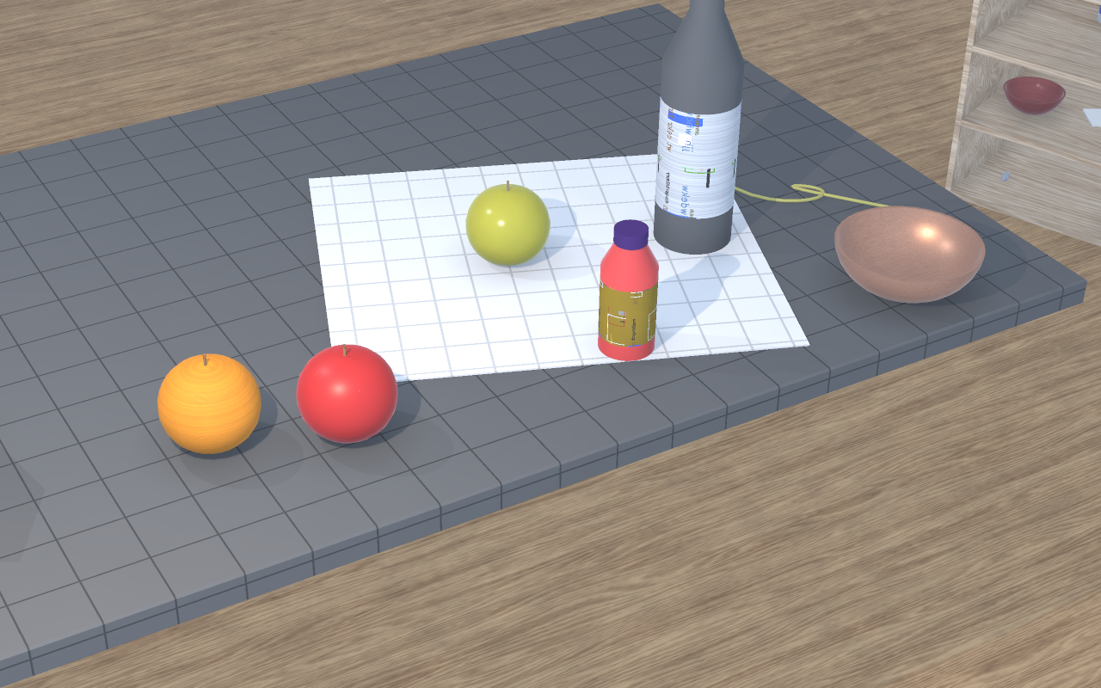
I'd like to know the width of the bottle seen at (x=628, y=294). 0.05m.
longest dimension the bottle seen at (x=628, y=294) 0.13m.
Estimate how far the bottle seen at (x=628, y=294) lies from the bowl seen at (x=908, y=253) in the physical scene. 0.34m.
